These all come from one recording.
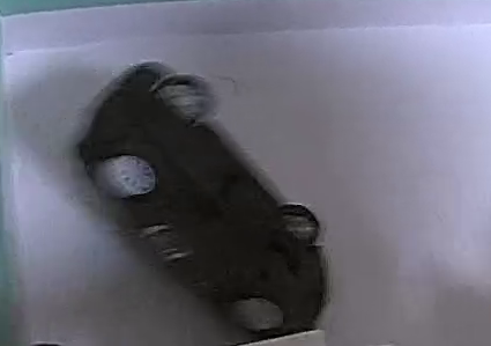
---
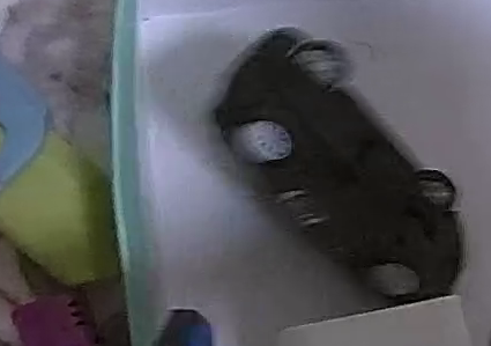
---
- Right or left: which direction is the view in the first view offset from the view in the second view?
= right
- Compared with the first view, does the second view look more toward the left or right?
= left
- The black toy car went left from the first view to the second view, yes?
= no
